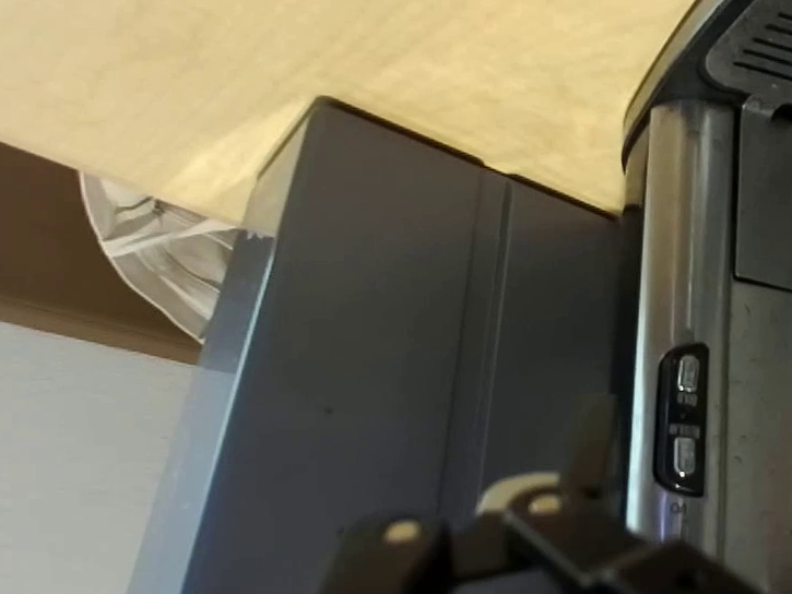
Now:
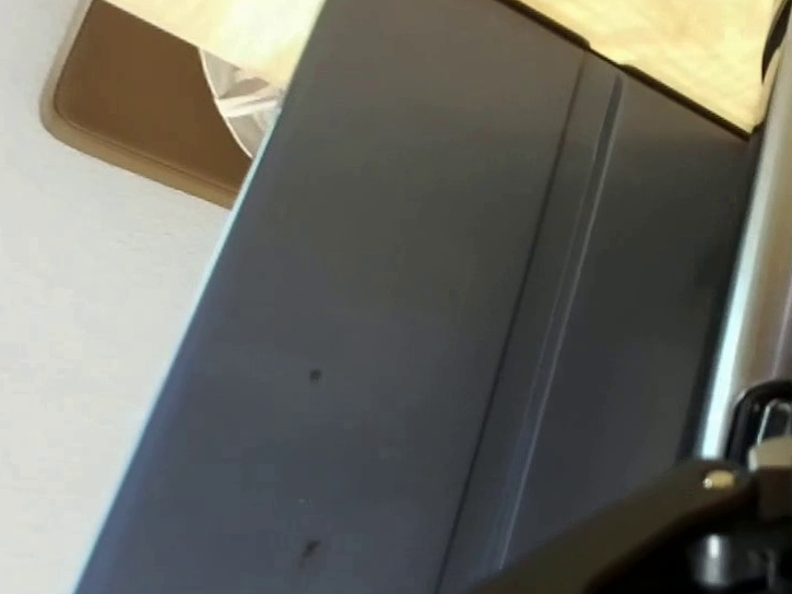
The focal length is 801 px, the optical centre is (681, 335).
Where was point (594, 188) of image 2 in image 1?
[502, 263]
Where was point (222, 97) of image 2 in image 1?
[107, 239]
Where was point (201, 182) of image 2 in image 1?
[82, 323]
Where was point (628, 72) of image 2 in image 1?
[515, 179]
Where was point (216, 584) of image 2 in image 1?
[282, 564]
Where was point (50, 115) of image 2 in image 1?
out of view
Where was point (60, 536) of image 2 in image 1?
out of view
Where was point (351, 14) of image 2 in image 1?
[318, 163]
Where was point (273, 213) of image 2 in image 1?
[285, 304]
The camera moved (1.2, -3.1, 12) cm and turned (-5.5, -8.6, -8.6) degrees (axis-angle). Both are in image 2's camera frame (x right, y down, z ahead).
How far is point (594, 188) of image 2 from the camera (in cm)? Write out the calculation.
Same point in image 1: (502, 263)
Lens distortion: small
With the camera's turn undone = (502, 263) rotated by (5.5, 8.6, 8.6) degrees = (641, 170)
Shift in x = 641 − 594 = 47 px
Pixels from centre = 641 − 681 = -40 px
Depth = (focal length × move right − pixels from centre × move ahead) ÷ shift = (801 × 1.2 − (-40) × 12) ÷ 47 = (961.2 − (-480)) ÷ 47 = 1441.2 ÷ 47 = 30.7 cm
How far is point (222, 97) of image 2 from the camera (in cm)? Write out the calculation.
Same point in image 1: (107, 239)
Lens distortion: small
With the camera's turn undone = (107, 239) rotated by (5.5, 8.6, 8.6) degrees = (287, 101)
Shift in x = 287 − 222 = 65 px
Pixels from centre = 287 − 681 = -394 px
Depth = (focal length × move right − pixels from centre × move ahead) ÷ shift = (801 × 1.2 − (-394) × 12) ÷ 65 = (961.2 − (-4728)) ÷ 65 = 5689.2 ÷ 65 = 87.5 cm
